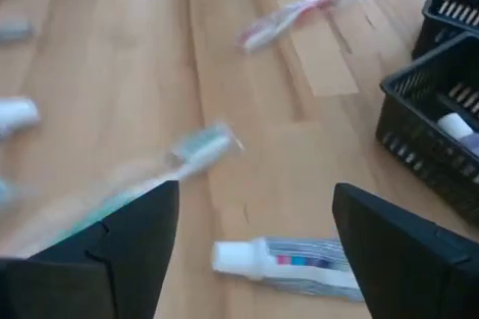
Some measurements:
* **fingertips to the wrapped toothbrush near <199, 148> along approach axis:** 0.11 meters
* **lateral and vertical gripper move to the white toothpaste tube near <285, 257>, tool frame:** right 0.02 meters, then down 0.06 meters
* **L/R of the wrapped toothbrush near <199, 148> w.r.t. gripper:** left
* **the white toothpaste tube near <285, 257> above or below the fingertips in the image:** below
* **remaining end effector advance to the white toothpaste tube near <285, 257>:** 0.05 meters
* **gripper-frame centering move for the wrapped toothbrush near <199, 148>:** left 0.03 meters, then down 0.03 meters
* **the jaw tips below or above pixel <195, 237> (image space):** above
